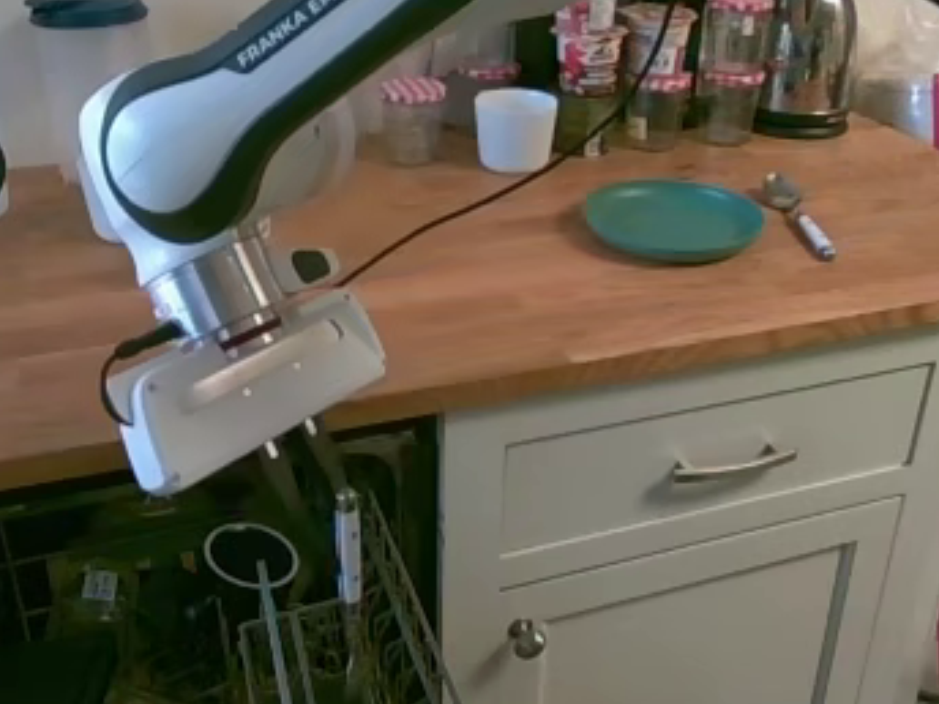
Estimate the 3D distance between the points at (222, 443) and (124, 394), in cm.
6.8
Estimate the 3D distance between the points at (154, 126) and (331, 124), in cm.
12.8
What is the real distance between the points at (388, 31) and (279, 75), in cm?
6.2
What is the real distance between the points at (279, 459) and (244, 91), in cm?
26.2
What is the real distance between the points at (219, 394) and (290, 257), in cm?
10.5
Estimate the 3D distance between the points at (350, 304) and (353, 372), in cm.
4.8
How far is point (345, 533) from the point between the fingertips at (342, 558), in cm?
1.8
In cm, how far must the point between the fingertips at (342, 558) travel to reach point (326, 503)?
3.8
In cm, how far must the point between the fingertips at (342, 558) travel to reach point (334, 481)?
5.1
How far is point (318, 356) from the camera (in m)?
0.742
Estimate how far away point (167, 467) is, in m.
0.648
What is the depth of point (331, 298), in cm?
75.7
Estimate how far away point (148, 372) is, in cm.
65.9
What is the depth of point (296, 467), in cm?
71.2
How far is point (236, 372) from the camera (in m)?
0.700
